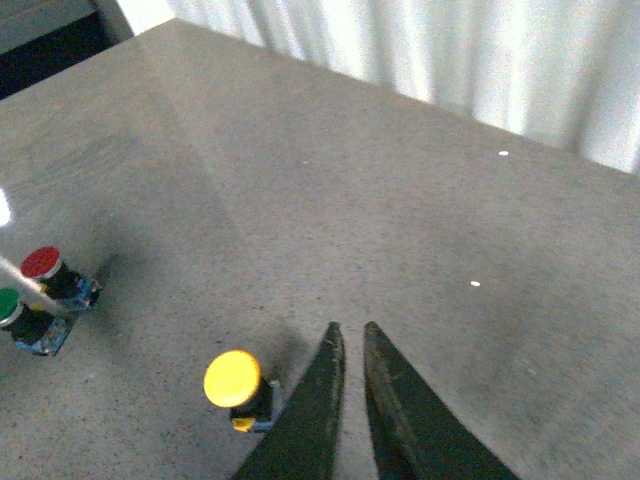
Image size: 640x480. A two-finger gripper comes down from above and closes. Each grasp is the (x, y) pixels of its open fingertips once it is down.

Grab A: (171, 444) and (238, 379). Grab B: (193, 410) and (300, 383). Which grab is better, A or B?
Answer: B

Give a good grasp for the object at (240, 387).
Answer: [[217, 429], [278, 362]]

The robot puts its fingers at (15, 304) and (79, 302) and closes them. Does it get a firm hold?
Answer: No

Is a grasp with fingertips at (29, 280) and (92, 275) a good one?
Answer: Yes

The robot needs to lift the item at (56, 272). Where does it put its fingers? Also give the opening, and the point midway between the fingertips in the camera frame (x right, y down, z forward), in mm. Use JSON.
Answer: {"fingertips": [[28, 281], [92, 274]], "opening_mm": 78, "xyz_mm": [-273, 35, 414]}

